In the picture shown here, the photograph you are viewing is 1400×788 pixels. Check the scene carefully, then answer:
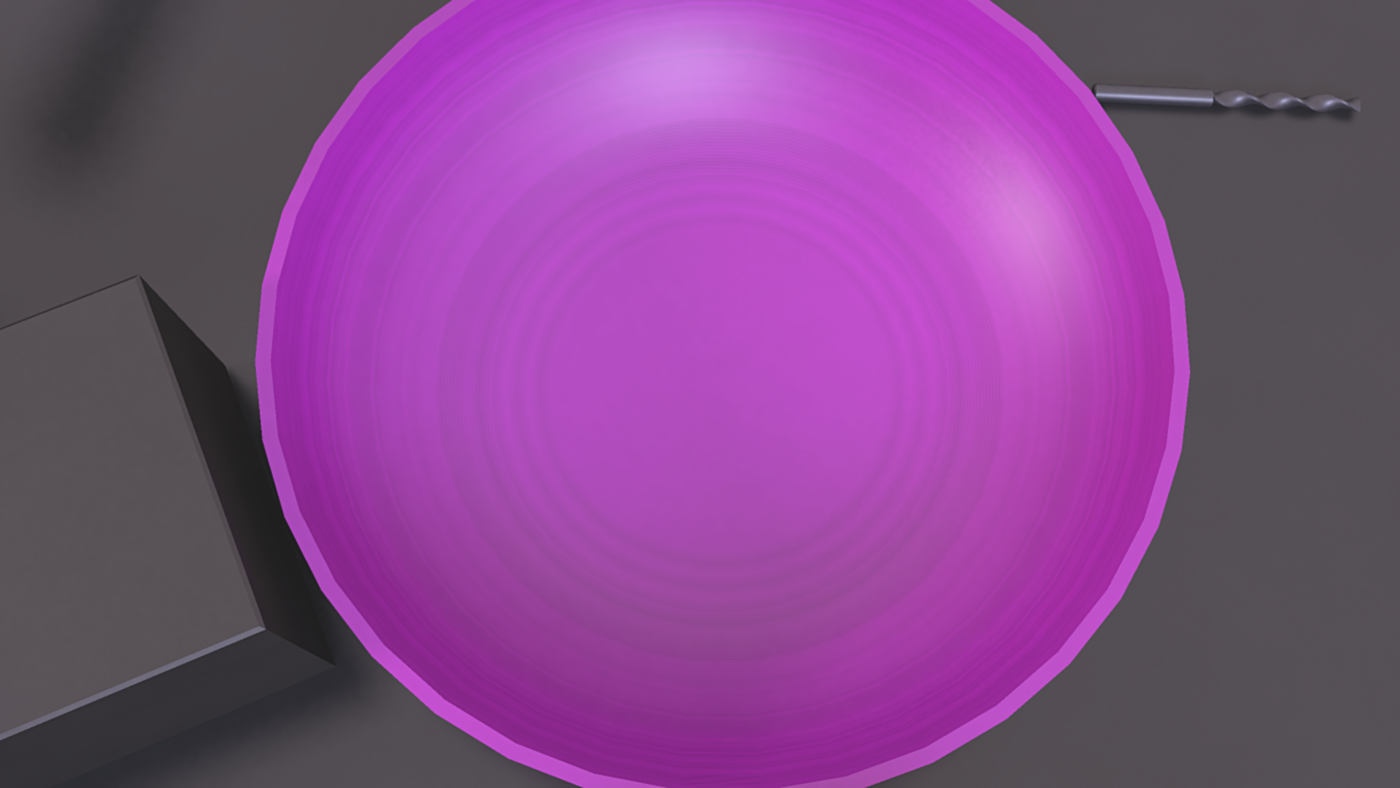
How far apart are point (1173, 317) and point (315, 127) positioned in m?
0.201

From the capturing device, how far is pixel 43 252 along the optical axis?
0.374 m

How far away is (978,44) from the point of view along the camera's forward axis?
0.348 meters

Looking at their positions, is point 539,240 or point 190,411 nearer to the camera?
point 190,411

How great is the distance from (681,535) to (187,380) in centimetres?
10.8

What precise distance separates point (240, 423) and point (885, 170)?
6.08 inches

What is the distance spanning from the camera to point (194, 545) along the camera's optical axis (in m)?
0.293

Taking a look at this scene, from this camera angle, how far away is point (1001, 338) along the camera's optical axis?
1.173 ft

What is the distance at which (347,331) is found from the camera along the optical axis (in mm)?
342

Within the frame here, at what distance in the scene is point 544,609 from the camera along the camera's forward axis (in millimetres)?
340

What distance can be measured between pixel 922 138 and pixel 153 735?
20.9 cm

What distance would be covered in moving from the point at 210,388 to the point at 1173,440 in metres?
0.195

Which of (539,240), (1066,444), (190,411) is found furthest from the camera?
(539,240)

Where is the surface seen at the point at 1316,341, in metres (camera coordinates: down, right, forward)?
(-0.012, 0.141, 0.370)

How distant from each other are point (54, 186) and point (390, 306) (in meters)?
0.093

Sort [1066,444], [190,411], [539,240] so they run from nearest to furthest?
1. [190,411]
2. [1066,444]
3. [539,240]

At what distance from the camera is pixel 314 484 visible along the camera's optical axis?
32.2 cm

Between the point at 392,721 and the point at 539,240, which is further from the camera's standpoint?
the point at 539,240

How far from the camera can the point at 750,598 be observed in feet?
1.142

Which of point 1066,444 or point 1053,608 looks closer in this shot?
point 1053,608

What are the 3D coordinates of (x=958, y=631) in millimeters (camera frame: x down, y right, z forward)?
(48, 53, 330)

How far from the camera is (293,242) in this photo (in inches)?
12.91

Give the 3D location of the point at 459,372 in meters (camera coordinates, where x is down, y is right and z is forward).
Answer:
(-0.005, -0.053, 0.358)
